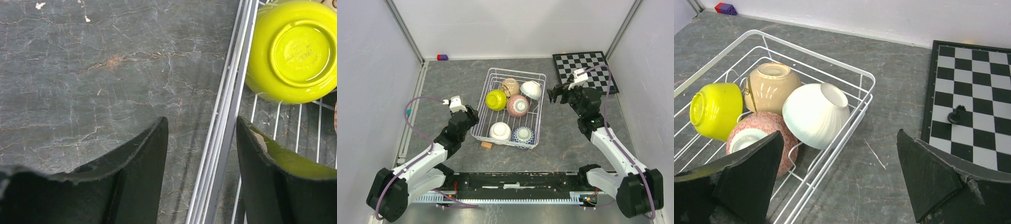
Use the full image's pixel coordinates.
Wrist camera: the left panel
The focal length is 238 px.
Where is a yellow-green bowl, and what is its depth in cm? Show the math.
Pixel: (300, 51)
Opposite edges: (291, 103), (311, 1)
Size in the image = sqrt((311 - 291)^2 + (103 - 1)^2) = 104 px
Real size ≈ 9.3 cm
Depth = focal length * real size / size in the image = 238 * 9.3 / 104 = 21.3 cm
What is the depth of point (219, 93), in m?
0.27
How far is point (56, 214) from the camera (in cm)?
4.2
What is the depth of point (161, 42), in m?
0.28
